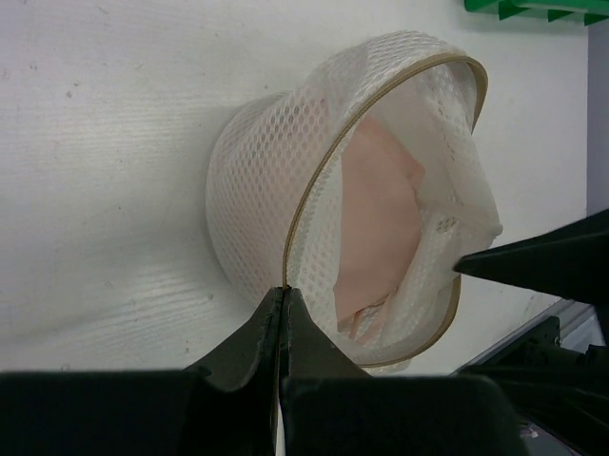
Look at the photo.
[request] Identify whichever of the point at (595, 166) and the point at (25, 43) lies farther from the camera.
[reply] point at (595, 166)
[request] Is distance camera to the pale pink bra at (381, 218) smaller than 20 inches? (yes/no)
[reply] Yes.
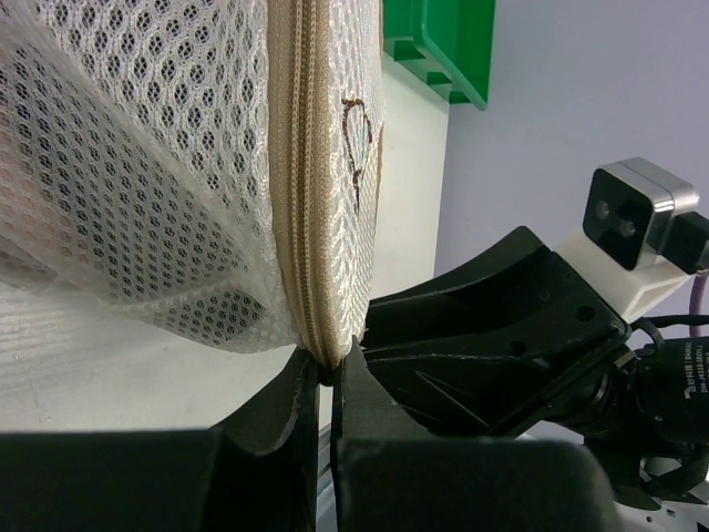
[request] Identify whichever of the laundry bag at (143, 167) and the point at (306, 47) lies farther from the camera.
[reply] laundry bag at (143, 167)
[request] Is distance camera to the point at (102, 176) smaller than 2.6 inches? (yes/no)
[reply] No.
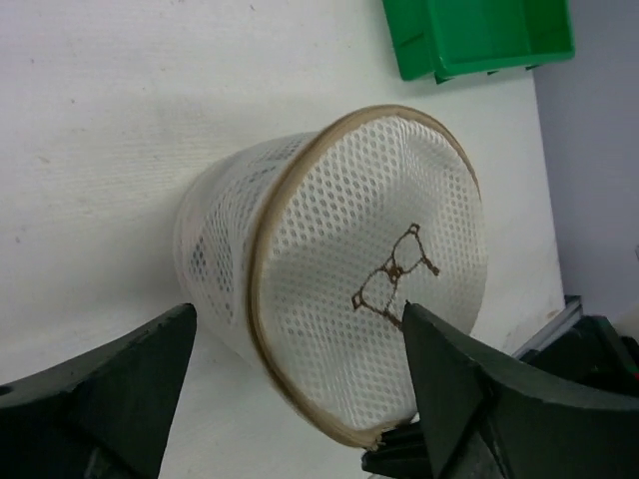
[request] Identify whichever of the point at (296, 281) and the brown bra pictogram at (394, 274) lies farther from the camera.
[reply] brown bra pictogram at (394, 274)
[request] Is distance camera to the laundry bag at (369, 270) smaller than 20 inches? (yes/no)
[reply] Yes.
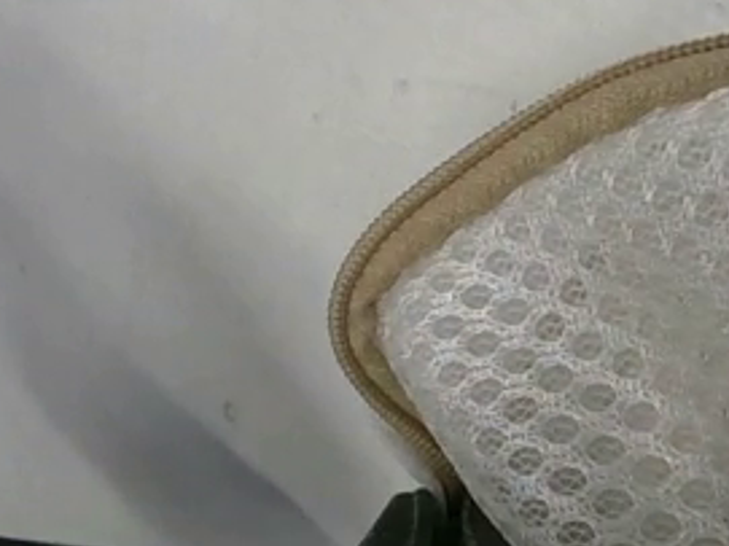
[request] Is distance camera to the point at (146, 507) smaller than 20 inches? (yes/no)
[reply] Yes.
